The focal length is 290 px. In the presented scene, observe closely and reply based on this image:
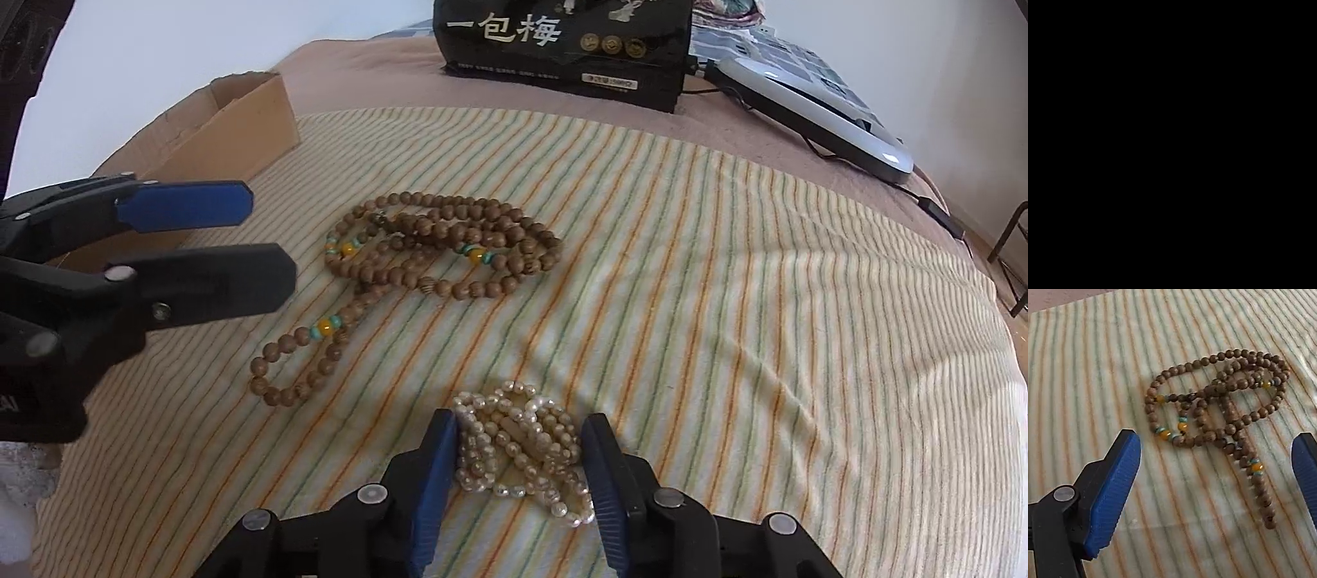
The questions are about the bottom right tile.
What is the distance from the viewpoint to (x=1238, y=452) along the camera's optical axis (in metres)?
0.174

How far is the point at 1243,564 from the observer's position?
145mm

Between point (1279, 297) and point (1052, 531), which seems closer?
point (1052, 531)

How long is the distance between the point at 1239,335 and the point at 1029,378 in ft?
0.568

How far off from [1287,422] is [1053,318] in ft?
0.710

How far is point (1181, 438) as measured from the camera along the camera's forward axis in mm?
177

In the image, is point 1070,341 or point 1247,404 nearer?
point 1247,404

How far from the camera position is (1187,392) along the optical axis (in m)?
0.198

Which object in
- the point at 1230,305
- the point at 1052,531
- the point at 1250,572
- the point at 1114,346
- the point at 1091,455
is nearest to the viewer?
the point at 1052,531

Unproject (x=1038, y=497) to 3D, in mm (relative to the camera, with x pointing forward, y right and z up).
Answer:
(162, -80, -42)

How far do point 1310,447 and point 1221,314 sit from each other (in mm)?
175

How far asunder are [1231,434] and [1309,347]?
11.2 cm

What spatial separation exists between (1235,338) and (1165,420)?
9.7 cm

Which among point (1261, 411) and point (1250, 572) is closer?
point (1250, 572)

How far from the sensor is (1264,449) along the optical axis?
178 mm

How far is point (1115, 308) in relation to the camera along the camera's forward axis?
0.797ft

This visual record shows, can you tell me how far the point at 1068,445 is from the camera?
17.9 centimetres

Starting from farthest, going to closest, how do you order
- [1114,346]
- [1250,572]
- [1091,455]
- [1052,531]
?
1. [1114,346]
2. [1091,455]
3. [1250,572]
4. [1052,531]

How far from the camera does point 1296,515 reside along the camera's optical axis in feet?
0.514

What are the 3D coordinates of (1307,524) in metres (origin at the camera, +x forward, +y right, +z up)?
(0.154, 0.075, -0.057)

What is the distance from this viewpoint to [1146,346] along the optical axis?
0.220 metres

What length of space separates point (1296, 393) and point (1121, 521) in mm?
146

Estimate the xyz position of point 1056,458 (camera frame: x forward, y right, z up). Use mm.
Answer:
(174, -72, -19)
